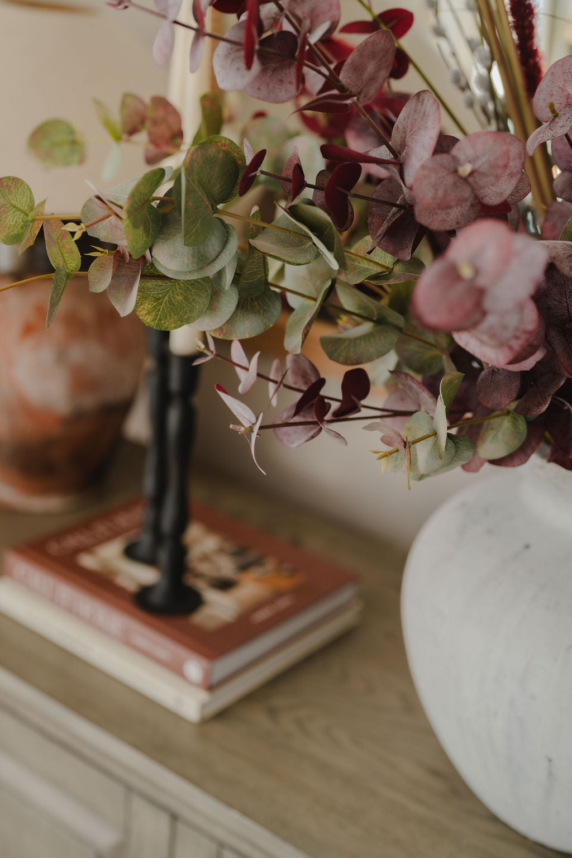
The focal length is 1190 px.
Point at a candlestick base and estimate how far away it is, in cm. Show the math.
Position in the image: (169, 598)
Edge pixels: (134, 597), (201, 599)
Apparent span = √((201 − 134)² + (599 − 597)²) = 67 px
True span ≈ 6.6 cm
Distance from the camera = focal length × true span / apparent span = 1190 × 6.6 / 67 = 117.2 cm
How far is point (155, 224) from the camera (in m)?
0.616
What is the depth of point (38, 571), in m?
1.205
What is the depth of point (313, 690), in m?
1.121
